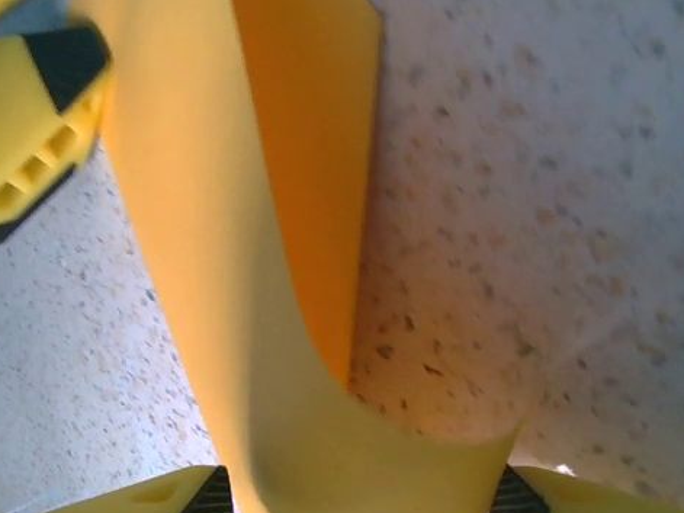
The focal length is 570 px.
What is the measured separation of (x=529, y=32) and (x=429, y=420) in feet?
0.240

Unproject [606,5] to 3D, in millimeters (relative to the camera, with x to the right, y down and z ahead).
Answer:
(35, -34, 76)

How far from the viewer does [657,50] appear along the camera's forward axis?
73 mm

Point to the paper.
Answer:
[281, 292]

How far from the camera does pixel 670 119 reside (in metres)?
0.074

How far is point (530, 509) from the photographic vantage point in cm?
7.3

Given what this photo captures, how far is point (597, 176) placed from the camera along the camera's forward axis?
0.267 feet

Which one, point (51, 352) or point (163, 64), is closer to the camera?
point (163, 64)

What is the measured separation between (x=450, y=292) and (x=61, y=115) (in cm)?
12.4

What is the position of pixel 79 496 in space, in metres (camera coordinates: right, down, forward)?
(-0.138, 0.126, 0.294)

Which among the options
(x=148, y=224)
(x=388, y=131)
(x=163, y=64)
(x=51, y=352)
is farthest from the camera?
(x=51, y=352)

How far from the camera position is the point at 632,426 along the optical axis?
8.5cm

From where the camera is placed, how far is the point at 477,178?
0.311 feet

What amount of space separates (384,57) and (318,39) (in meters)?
0.013

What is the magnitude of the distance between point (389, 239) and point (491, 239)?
0.86 inches

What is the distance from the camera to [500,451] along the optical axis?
3.64 inches

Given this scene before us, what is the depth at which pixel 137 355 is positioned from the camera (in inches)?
7.96

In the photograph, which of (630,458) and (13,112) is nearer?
(630,458)
